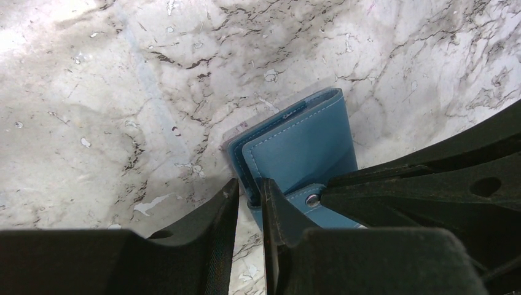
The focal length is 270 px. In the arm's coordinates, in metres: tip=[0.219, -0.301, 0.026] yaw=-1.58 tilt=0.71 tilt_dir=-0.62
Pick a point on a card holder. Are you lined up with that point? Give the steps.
Card holder: at (295, 150)
Where the gripper would land if lowered straight down: (247, 181)
Offset right in the picture ≈ 0.028 m
Offset up in the picture ≈ 0.016 m
Picture right, in the arm's axes = (cos(yaw), sin(yaw)) = (cos(-1.58), sin(-1.58)) = (-0.009, -1.000)
Picture up, in the arm's axes = (-sin(yaw), cos(yaw)) = (1.000, -0.009)
Move = offset right × picture right + offset up × picture up = 0.028 × (-0.009, -1.000) + 0.016 × (1.000, -0.009) = (0.016, -0.028) m
Goal = tip + move = (0.219, -0.301) + (0.016, -0.028) = (0.235, -0.329) m
Distance to move = √(0.016² + (-0.028)²) = 0.032 m
Lined up (within 0.02 m)? 0.032 ≥ 0.02, so no
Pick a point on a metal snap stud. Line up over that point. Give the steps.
Metal snap stud: at (313, 198)
Where the gripper would land if lowered straight down: (247, 181)
Offset right in the picture ≈ 0.038 m
Offset up in the picture ≈ -0.014 m
Picture right, in the arm's axes = (cos(yaw), sin(yaw)) = (cos(-1.58), sin(-1.58)) = (-0.009, -1.000)
Picture up, in the arm's axes = (-sin(yaw), cos(yaw)) = (1.000, -0.009)
Move = offset right × picture right + offset up × picture up = 0.038 × (-0.009, -1.000) + (-0.014) × (1.000, -0.009) = (-0.014, -0.038) m
Goal = tip + move = (0.219, -0.301) + (-0.014, -0.038) = (0.205, -0.339) m
Distance to move = √((-0.014)² + (-0.038)²) = 0.040 m
Lined up before the move (within 0.02 m)? 0.040 ≥ 0.02, so no
